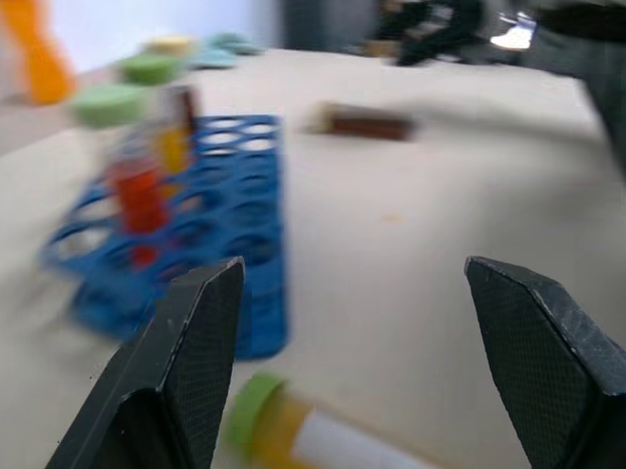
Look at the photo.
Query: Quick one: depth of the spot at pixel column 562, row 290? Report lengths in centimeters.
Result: 7.2 centimeters
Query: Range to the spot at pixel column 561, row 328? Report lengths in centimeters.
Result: 6.5 centimeters
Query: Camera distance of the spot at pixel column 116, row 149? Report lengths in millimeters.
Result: 188 millimeters
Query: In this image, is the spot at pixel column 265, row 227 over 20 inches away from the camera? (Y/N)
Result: N
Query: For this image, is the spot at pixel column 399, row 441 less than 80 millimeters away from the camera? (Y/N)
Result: N
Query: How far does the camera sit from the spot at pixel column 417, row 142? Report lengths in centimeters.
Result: 40.1 centimeters
